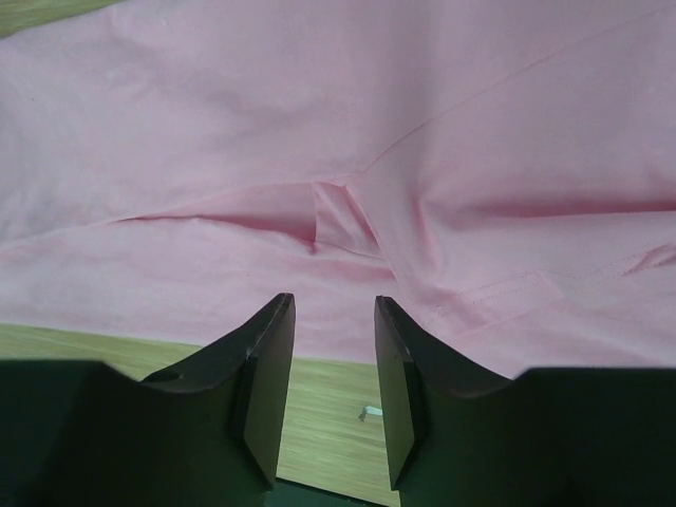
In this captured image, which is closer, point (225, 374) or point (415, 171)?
point (225, 374)

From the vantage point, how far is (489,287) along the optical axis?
0.742ft

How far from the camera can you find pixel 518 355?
236 mm

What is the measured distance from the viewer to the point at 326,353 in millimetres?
279

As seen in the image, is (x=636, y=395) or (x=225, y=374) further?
(x=225, y=374)

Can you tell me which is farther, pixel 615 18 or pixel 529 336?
pixel 529 336

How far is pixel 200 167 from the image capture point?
254 mm

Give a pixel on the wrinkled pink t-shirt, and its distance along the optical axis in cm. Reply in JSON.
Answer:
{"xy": [317, 136], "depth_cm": 22.5}

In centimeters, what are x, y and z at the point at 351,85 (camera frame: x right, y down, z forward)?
(0.6, -8.5, 20.9)

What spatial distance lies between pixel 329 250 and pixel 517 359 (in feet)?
0.413

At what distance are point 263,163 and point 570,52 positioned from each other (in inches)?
6.34

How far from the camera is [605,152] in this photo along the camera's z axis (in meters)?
0.184

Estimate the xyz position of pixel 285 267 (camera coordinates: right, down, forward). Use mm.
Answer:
(-34, 9, 263)

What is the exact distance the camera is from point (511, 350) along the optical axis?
0.236 meters

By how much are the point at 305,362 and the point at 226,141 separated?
15.7cm

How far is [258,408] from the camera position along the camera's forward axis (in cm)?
8.6

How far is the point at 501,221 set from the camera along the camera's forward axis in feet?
0.691

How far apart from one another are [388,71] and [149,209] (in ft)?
0.595
